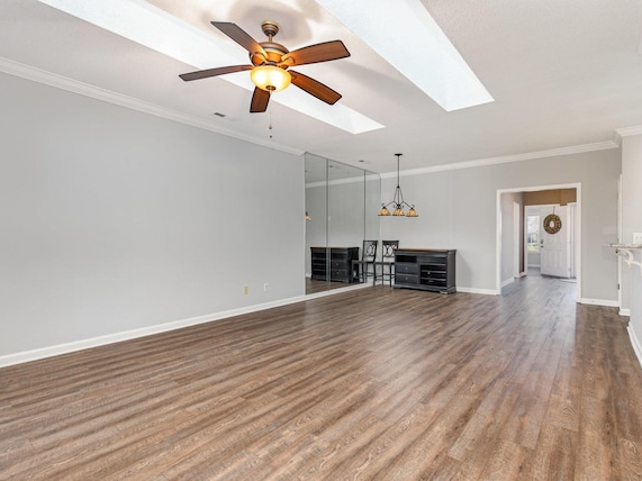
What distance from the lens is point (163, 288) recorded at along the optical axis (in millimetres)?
4237

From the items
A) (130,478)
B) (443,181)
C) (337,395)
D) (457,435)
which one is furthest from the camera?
(443,181)

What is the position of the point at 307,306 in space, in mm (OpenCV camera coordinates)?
(-217, 1087, 5704)

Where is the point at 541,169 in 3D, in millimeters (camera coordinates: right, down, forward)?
(3947, -1279, 6045)

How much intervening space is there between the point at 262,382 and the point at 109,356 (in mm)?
1693

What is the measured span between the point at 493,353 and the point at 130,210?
13.6 ft

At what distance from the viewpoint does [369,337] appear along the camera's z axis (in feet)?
12.8

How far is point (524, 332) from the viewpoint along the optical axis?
13.4 ft

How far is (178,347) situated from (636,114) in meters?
5.95

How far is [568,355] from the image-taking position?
3.26 meters

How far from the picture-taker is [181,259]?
173 inches

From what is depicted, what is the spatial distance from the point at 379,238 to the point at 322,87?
5.81 metres

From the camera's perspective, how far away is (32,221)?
3.29m

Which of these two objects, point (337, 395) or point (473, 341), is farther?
point (473, 341)

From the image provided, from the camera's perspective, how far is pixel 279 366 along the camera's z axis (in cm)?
308

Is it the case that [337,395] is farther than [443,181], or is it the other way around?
[443,181]

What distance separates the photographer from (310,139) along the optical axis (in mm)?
5389

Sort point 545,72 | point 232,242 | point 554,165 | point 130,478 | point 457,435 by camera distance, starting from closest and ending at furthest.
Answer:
point 130,478 < point 457,435 < point 545,72 < point 232,242 < point 554,165

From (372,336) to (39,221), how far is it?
3549 mm

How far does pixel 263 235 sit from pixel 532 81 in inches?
155

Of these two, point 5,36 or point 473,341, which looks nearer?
point 5,36

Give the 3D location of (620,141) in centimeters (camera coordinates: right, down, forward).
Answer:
(454, -151, 509)

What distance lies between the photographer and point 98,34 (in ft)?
8.77
